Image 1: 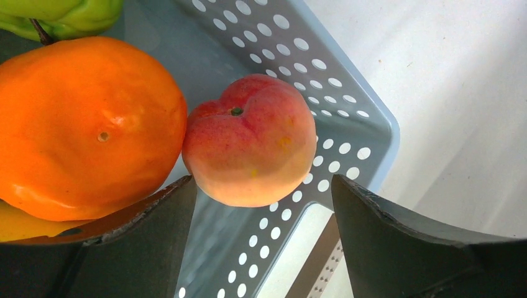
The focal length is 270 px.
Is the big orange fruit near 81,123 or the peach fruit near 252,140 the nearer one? big orange fruit
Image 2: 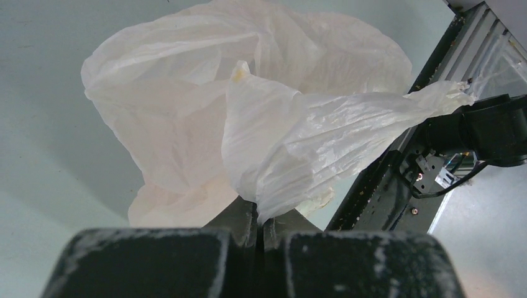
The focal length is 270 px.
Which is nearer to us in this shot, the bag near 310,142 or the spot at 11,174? bag near 310,142
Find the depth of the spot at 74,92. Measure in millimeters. 306
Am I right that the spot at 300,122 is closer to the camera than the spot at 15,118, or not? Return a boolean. True
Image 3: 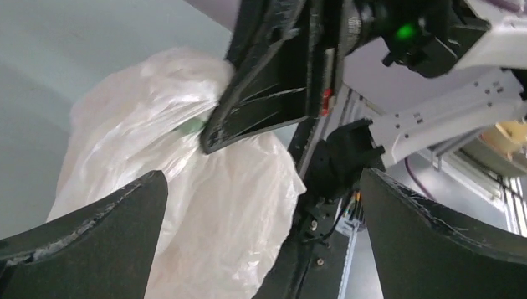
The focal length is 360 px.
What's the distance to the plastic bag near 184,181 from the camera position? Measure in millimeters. 212
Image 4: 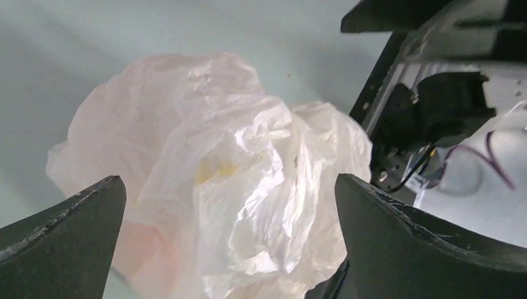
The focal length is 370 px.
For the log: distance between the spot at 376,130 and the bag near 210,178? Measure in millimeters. 411
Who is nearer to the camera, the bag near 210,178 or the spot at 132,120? bag near 210,178
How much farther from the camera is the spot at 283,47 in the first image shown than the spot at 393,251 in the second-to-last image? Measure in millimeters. 27
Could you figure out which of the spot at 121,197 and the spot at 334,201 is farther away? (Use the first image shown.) spot at 334,201
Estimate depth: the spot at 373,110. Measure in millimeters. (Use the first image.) 150
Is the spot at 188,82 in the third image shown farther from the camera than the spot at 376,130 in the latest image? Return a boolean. False
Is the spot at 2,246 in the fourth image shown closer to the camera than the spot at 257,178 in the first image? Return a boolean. True
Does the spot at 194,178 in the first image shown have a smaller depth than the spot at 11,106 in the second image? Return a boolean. True
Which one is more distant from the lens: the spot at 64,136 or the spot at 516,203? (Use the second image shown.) spot at 516,203
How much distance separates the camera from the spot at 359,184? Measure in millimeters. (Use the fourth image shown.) 130
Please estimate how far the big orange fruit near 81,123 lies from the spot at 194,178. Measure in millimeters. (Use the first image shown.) 56
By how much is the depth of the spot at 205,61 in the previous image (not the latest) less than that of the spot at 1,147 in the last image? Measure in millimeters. 137
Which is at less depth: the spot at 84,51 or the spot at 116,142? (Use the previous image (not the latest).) spot at 116,142
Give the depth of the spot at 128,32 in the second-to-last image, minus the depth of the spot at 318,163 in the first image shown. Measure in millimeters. 434
